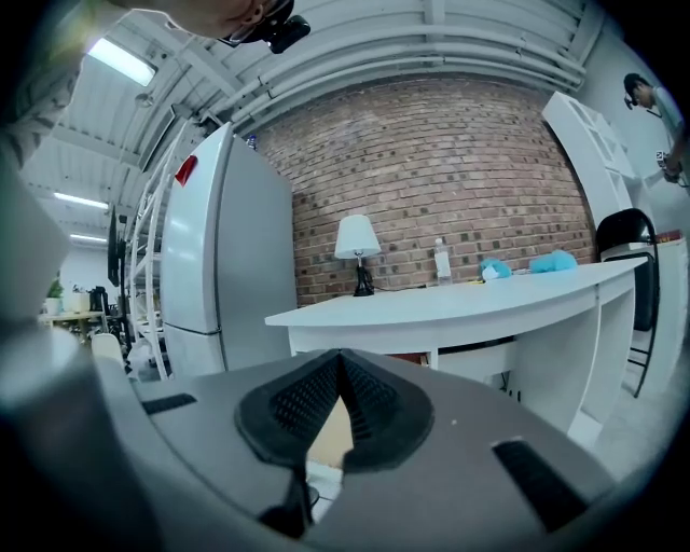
Input: Say the depth of the tall grey fridge @ [221, 260]. I need it in centimeters. No need to be exact. Number only.
Output: 47
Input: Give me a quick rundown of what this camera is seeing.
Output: It's an indoor workspace with a brick-patterned wall, a white desk holding a lamp, a clear bottle and some blue items, and a tall fridge to the left. A dark gripper fills the foreground, with part of a person's head at the top and another person at the far right. Pipes and strip lights run along the ceiling.
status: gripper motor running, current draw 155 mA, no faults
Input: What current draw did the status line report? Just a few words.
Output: 155 mA
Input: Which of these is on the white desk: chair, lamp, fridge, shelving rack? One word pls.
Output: Lamp
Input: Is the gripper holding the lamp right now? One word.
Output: No
